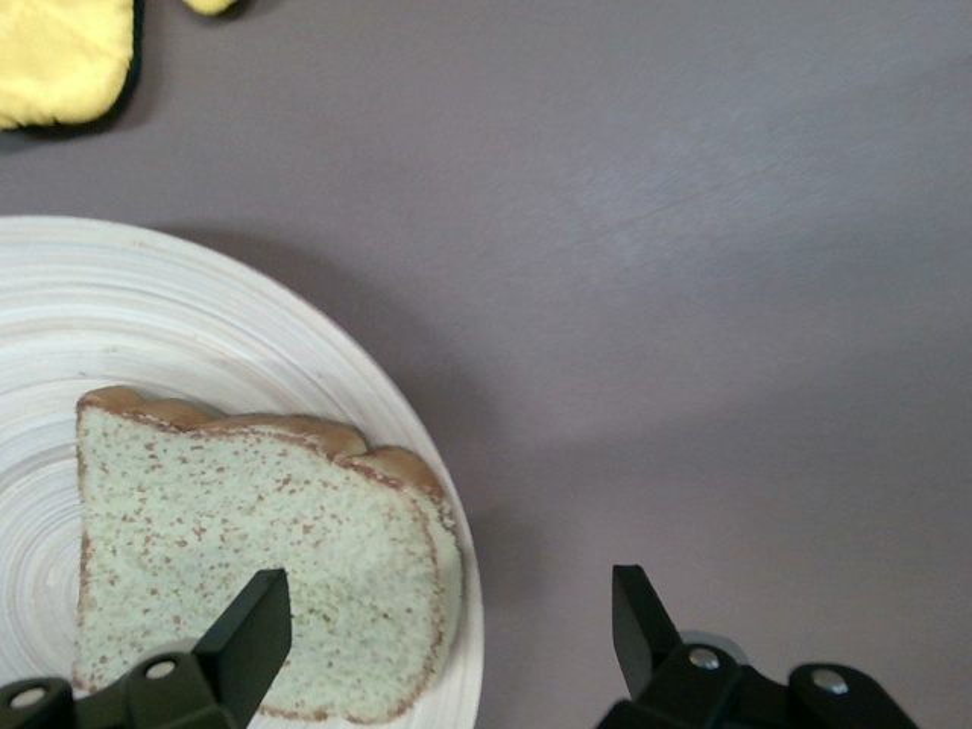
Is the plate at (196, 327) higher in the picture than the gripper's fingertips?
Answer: yes
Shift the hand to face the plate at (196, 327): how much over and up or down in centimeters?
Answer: 9.0 centimetres left and 6.9 centimetres up
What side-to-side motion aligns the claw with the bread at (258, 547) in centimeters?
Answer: 6.5 centimetres left
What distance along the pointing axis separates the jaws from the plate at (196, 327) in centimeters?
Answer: 4.7 centimetres
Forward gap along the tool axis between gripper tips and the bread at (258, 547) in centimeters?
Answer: 3.1 centimetres
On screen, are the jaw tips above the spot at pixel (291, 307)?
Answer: no
